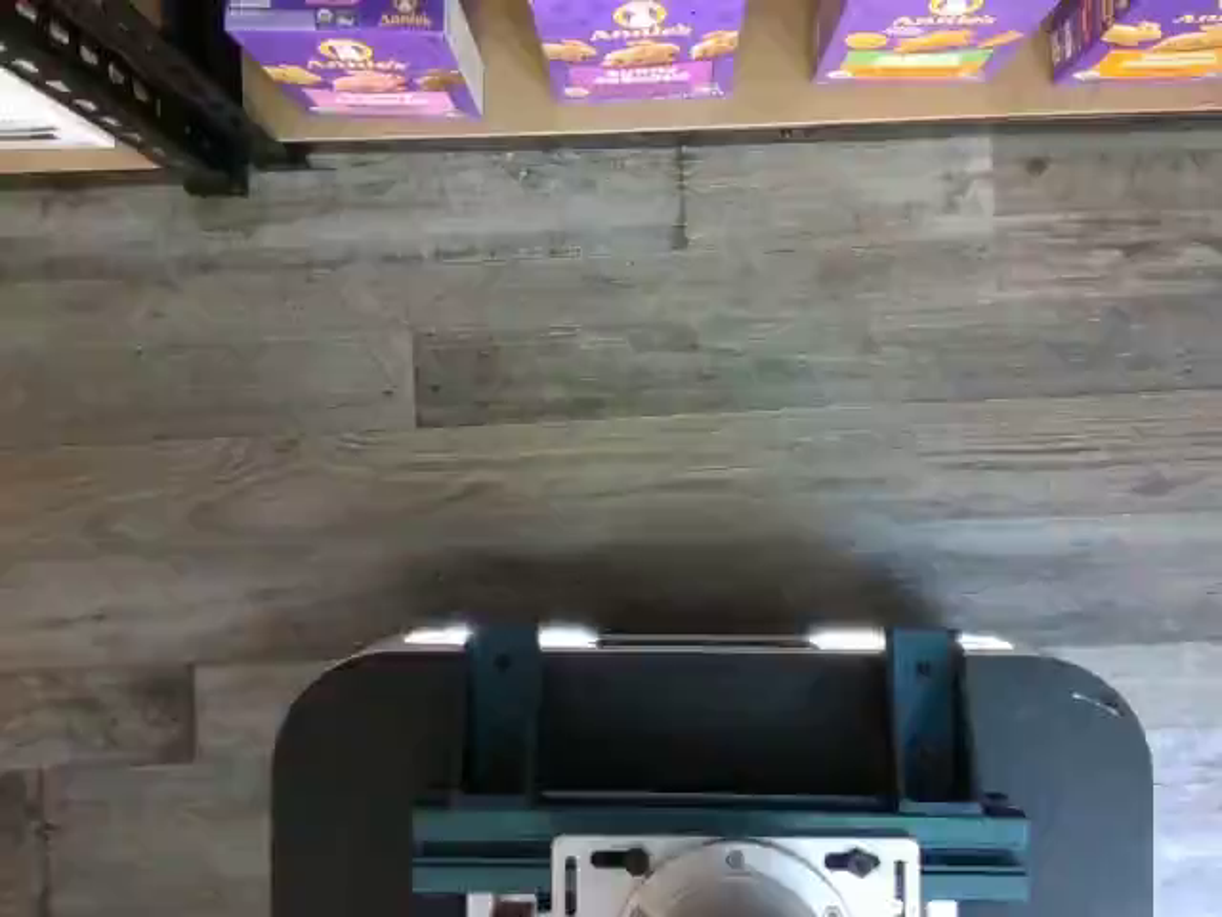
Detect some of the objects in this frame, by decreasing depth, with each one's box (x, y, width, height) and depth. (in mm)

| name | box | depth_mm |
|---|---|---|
| white paper | [0, 67, 116, 84] | 856 |
| purple snack box | [533, 0, 212, 103] | 811 |
| purple snack box | [225, 0, 258, 118] | 770 |

